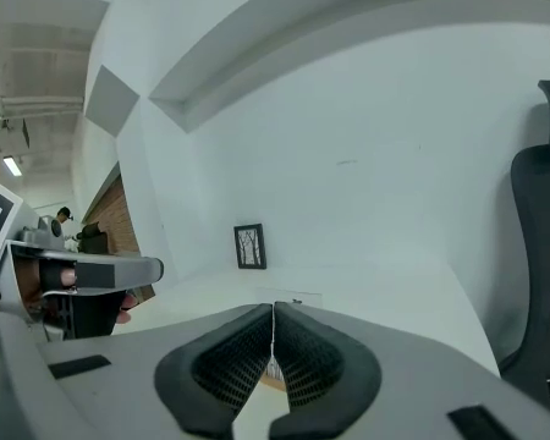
Question: is the surface at <307, 99> closer than 65 centimetres to the camera
True or false?
Answer: true

Question: is the surface at <256, 53> closer than 34 centimetres to the camera
True or false?
Answer: false

Question: is the surface at <295, 313> closer than 6 centimetres to the camera
True or false?
Answer: false

